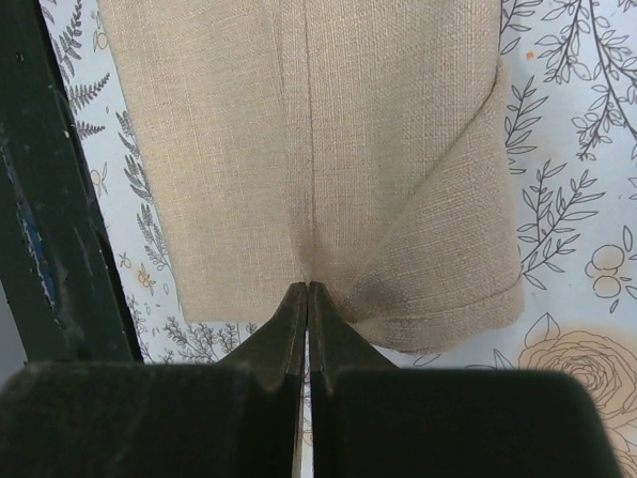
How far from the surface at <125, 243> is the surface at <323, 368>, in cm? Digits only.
20.1
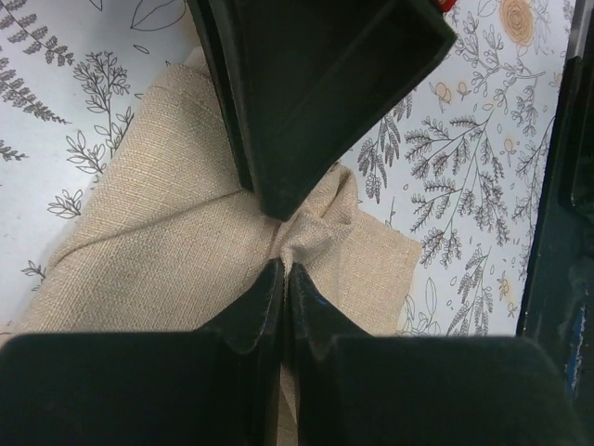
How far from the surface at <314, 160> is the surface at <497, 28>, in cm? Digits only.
21.5
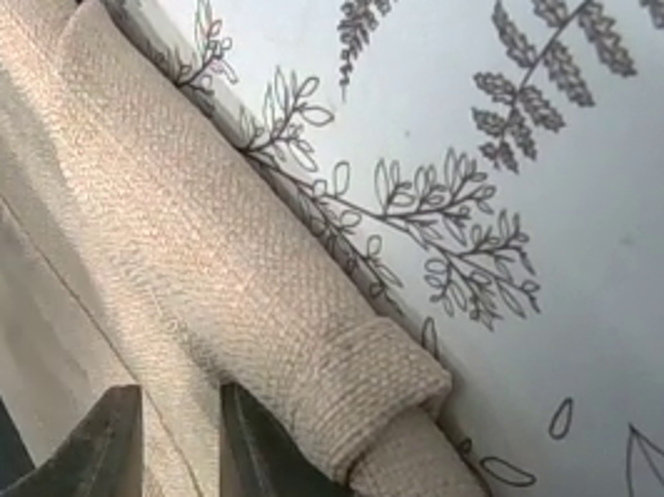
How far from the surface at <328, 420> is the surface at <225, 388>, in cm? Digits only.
3.0
